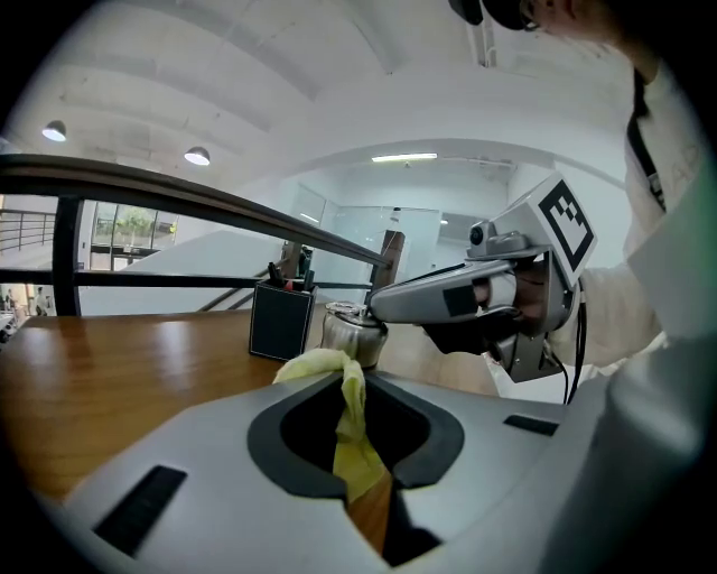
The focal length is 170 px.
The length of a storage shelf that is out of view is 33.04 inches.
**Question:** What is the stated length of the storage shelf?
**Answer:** The stated length of the storage shelf is 33.04 inches.

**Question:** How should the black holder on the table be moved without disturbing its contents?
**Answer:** It should be gripped by its sides and kept upright so that the items inside do not fall out.

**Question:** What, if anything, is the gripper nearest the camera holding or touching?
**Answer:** It appears to be holding a piece of yellow cloth between its jaws.

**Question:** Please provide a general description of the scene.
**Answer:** The photo shows a bright indoor space with white walls, where a wooden table stands beside a dark railing. A black holder and a shiny metal container rest on the table, and a yellow cloth is in the jaws of the nearest gripper. A person on the right is operating another handheld device bearing a black-and-white square marker.

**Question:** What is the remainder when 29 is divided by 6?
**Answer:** The remainder is 5.

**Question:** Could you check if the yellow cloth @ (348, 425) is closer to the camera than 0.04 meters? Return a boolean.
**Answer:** False

